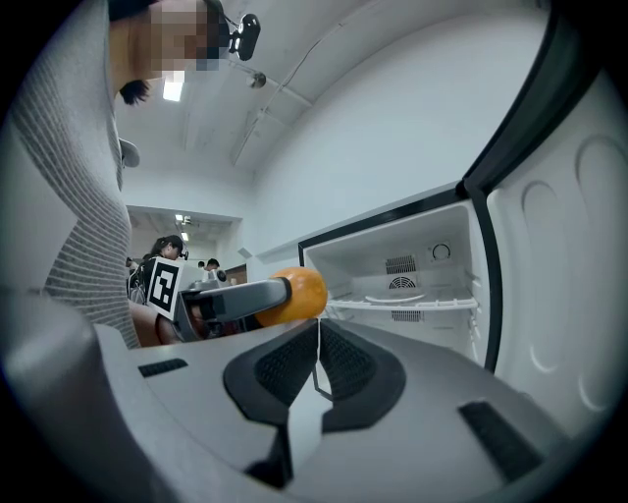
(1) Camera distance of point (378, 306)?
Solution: 30.3 centimetres
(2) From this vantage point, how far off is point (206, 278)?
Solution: 17.6 centimetres
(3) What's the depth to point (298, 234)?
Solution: 151.2 centimetres
